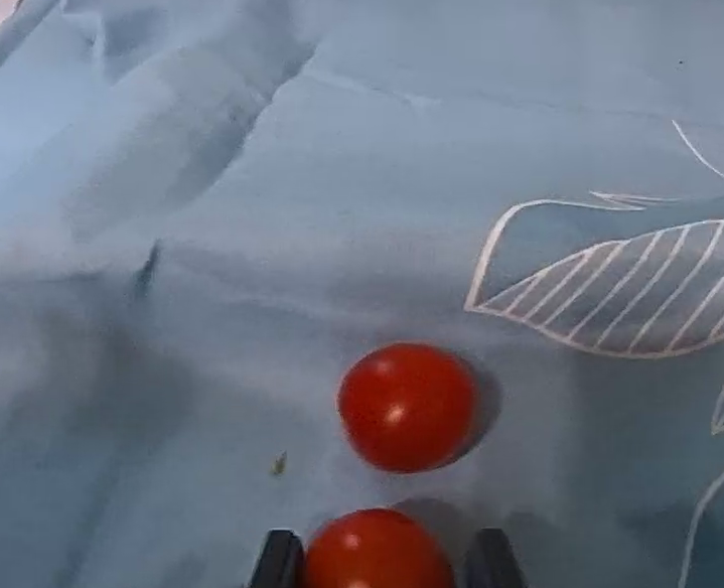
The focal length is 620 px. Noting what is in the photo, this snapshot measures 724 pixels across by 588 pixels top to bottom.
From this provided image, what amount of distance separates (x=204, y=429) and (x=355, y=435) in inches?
1.74

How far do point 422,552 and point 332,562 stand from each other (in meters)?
0.016

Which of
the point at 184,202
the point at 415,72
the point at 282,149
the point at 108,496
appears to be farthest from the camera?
the point at 415,72

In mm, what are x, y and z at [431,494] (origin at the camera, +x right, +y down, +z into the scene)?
(16, 45, 133)

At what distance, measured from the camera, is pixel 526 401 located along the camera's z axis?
0.451ft

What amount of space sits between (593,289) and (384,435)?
0.188ft

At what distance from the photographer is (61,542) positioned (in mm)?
138

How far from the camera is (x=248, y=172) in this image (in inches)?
7.45

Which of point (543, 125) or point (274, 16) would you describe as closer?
point (543, 125)

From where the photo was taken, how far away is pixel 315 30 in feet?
0.907

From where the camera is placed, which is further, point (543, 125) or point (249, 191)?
point (543, 125)

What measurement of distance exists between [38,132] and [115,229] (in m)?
0.141

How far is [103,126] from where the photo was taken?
0.196 meters

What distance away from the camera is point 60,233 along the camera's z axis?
16.5cm

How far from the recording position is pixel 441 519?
12.9 cm

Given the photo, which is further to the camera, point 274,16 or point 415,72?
point 274,16

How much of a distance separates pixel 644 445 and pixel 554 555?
0.032m

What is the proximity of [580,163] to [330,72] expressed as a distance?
0.364 ft

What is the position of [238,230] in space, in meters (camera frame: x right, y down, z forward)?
(-0.032, -0.017, 0.157)

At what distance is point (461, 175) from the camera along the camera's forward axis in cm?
17.8

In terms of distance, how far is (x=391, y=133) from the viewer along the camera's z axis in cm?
20.2

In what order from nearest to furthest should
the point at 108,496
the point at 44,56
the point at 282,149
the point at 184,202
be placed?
the point at 108,496
the point at 184,202
the point at 282,149
the point at 44,56

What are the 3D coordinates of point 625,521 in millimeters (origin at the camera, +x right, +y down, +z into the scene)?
(56, 47, 117)
